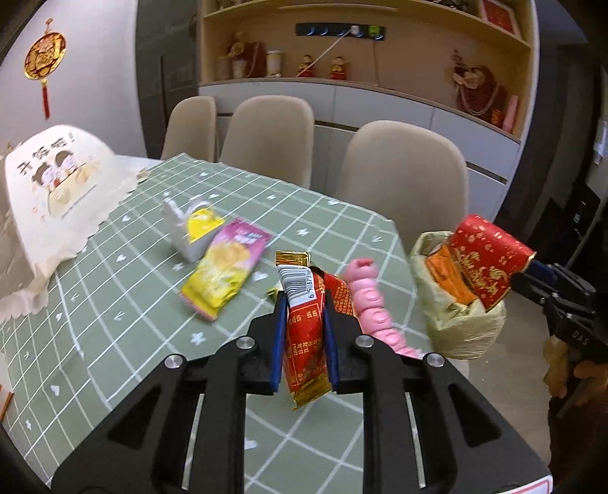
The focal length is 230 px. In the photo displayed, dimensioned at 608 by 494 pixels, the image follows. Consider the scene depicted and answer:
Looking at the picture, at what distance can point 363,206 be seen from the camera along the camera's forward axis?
1.886 ft

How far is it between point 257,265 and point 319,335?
0.604 feet

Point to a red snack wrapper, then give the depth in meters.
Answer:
(306, 334), 0.100 meters

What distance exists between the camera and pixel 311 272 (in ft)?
0.424

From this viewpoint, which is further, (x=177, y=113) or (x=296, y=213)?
(x=177, y=113)

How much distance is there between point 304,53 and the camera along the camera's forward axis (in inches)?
38.34

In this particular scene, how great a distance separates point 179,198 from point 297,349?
38.9cm

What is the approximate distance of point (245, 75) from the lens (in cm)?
109.7

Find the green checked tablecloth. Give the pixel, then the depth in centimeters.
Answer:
[133,304], 21.1 centimeters

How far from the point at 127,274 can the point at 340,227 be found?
30.9 cm

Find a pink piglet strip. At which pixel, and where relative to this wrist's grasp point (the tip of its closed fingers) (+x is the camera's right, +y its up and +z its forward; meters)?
(369, 304), offset (0.065, -0.024, 0.081)

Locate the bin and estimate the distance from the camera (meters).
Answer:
(456, 331), 0.283 meters

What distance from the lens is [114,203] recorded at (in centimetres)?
36.3

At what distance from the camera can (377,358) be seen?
67mm

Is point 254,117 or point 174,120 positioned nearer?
point 254,117

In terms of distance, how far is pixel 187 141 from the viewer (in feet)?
3.653

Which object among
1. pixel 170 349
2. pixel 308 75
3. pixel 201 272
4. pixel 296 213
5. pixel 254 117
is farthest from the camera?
pixel 308 75

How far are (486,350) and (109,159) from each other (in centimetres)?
88.7

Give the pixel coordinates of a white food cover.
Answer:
(57, 190)

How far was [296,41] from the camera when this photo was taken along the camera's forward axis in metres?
0.944

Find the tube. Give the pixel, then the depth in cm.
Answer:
(483, 258), 17.0 cm

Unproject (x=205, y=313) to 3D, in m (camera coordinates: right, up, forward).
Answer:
(-0.095, -0.070, 0.209)

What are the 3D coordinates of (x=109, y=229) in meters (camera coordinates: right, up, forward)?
(-0.339, 0.023, 0.307)
